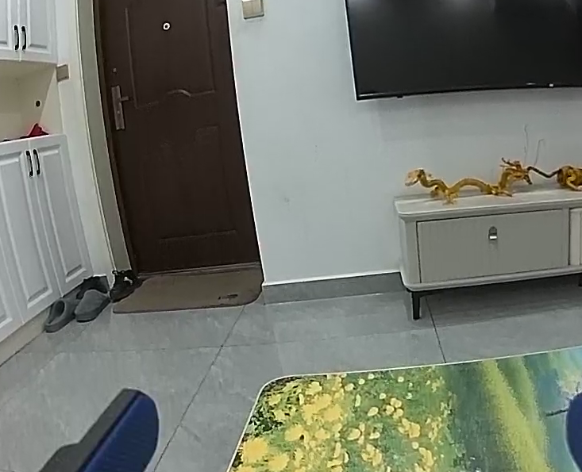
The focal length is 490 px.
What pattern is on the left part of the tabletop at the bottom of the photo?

Yellow flowers with green leaves

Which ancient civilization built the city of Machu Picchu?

Machu Picchu was built by the Inca civilization.

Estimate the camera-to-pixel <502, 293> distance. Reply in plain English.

The camera is separated from pixel <502, 293> by 1.8 m.

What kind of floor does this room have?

The room has a grey tiled floor.

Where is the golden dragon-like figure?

It is on top of the low cabinet beneath the wall-mounted screen.

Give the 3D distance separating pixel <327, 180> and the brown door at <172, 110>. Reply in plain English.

The estimated distance from the brown door at <172, 110> to pixel <327, 180> is 1.1 m.

